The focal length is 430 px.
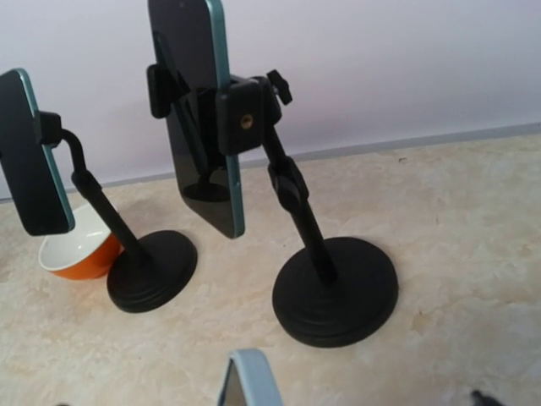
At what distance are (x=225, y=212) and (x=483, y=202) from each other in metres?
0.274

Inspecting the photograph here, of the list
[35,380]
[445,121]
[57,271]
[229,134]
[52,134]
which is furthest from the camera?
[445,121]

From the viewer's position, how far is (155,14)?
230mm

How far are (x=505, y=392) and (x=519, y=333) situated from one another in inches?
1.92

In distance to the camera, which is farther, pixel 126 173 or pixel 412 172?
pixel 126 173

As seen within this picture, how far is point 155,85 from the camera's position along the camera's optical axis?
0.256m

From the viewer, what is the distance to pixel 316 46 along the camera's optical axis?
0.478 m

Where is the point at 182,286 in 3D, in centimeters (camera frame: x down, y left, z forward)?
(8.8, 8.9, 44.9)

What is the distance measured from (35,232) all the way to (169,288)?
0.147 metres

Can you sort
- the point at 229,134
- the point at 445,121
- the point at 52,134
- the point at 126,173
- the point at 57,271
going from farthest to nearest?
the point at 126,173, the point at 445,121, the point at 57,271, the point at 52,134, the point at 229,134

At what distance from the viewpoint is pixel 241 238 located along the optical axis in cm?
47.9

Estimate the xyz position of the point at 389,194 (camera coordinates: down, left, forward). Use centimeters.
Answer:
(-1.0, -13.1, 45.0)

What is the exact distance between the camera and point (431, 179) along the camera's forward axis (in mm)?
443

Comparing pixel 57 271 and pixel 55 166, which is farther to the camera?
pixel 57 271

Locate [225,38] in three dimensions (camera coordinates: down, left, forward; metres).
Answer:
(-0.078, 0.019, 0.197)

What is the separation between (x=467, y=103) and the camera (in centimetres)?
47.9

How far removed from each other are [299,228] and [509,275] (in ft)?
0.595

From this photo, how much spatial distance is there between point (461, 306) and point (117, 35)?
19.81 inches

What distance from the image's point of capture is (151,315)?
0.436 m

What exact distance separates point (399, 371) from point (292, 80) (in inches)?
13.96

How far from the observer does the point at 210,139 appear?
9.18 inches

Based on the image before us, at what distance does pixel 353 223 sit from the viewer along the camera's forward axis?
1.432 ft

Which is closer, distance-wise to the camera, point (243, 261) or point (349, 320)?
point (349, 320)
